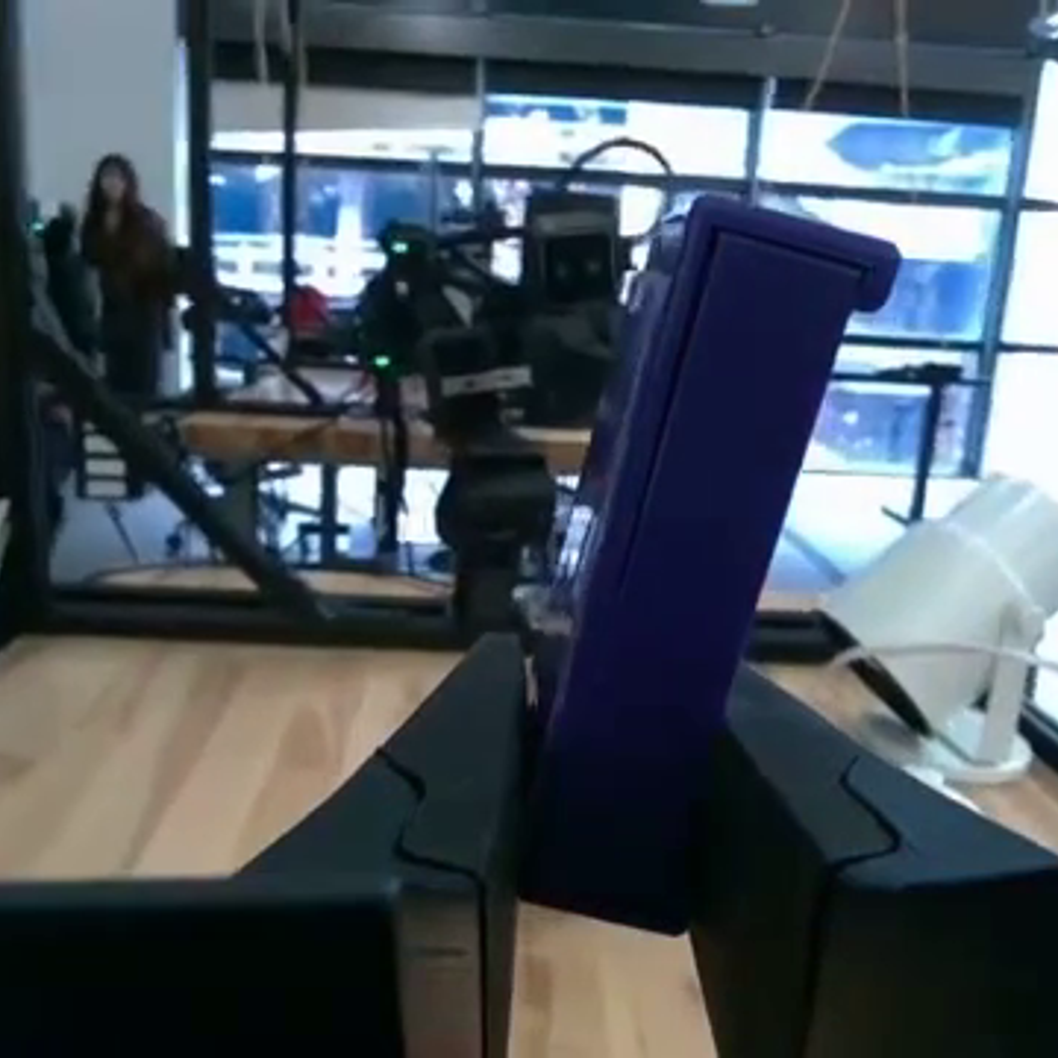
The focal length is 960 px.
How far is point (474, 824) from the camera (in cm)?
6.5
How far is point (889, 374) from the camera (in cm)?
430.2
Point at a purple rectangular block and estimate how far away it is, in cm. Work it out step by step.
Position in the image: (750, 289)
Endpoints: (563, 906), (785, 215)
Span in pixels = sqrt((785 - 563)**2 + (906 - 215)**2) = 726 px
Physical span ~ 6.0 cm
Distance = focal length * physical span / span in pixels = 960 * 6.0 / 726 = 7.9 cm
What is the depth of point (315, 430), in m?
1.735
